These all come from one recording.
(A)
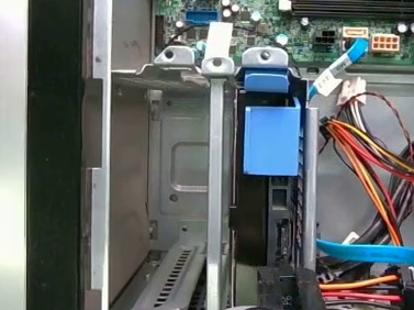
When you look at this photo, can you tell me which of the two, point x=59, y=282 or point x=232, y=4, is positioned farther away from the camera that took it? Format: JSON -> {"estimate": "point x=232, y=4"}
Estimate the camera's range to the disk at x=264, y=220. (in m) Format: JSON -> {"estimate_m": 0.173}
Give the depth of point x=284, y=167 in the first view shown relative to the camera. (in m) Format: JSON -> {"estimate_m": 0.165}
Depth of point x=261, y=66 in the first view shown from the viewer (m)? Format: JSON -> {"estimate_m": 0.159}
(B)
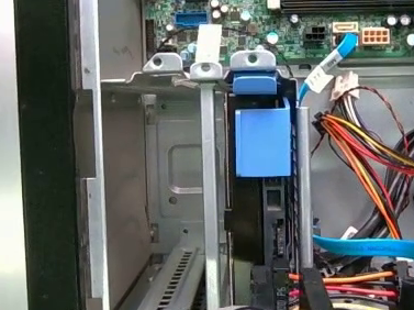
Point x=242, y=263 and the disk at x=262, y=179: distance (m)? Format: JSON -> {"estimate_m": 0.035}
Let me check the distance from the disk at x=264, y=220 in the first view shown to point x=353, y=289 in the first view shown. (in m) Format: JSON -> {"estimate_m": 0.103}
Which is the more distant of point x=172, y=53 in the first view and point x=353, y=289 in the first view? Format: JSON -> {"estimate": "point x=353, y=289 in the first view"}
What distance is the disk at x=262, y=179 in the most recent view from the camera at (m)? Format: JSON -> {"estimate_m": 0.172}
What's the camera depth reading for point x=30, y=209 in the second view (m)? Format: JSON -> {"estimate_m": 0.162}
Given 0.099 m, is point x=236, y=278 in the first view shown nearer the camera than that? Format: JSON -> {"estimate": false}
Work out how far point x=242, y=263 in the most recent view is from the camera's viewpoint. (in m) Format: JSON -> {"estimate_m": 0.177}
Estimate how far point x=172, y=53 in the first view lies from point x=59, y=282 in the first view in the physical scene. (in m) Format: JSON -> {"estimate_m": 0.091}
